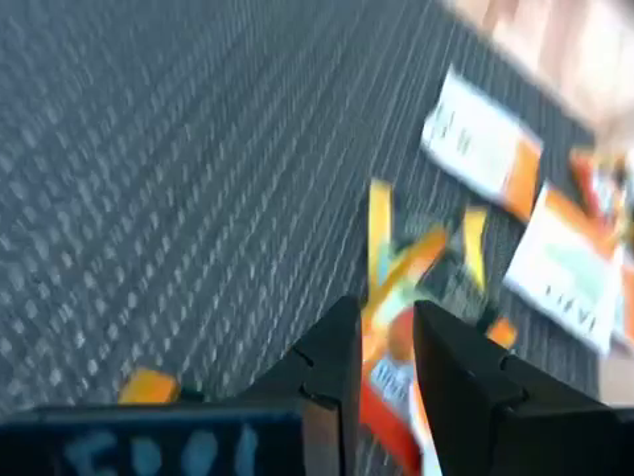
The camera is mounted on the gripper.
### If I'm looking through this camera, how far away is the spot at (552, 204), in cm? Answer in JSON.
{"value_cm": 24.1}

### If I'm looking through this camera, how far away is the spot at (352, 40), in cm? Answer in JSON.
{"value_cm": 21.7}

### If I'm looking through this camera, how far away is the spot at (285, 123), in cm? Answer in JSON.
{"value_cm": 18.1}

